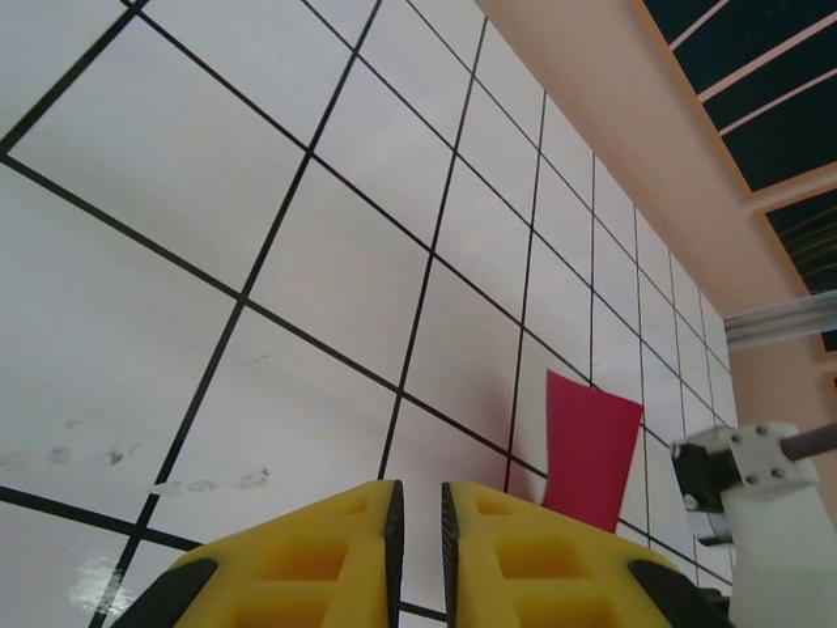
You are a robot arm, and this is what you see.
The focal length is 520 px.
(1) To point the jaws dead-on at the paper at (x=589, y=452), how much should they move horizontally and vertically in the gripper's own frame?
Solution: right 8.9 centimeters / down 11.3 centimeters
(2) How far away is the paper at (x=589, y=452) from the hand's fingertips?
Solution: 20.4 centimeters
